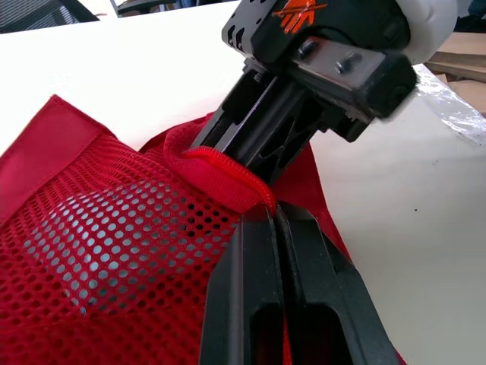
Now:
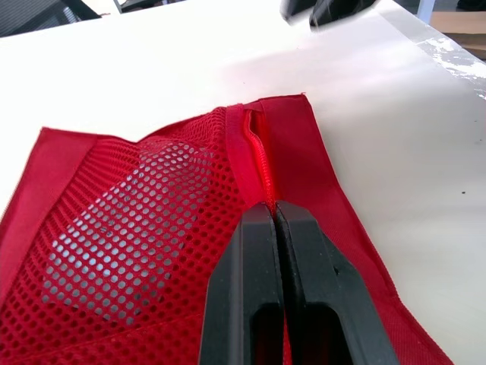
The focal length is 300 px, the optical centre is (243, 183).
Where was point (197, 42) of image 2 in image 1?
[185, 52]
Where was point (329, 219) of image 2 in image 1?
hidden
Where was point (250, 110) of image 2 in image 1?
hidden
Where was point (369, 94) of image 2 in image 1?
hidden
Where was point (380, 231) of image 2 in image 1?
hidden
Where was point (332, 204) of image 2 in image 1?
hidden
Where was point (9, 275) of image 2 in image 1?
out of view
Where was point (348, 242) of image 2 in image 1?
hidden
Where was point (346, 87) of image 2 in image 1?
hidden
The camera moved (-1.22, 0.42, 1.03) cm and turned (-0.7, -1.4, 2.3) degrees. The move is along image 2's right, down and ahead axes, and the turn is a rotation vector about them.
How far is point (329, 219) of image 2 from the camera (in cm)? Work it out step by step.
In image 1: hidden, so can't triangulate
Depth by eye ≈ 13.5 cm
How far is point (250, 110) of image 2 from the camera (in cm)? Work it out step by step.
In image 1: hidden, so can't triangulate
Depth by eye ≈ 17.1 cm
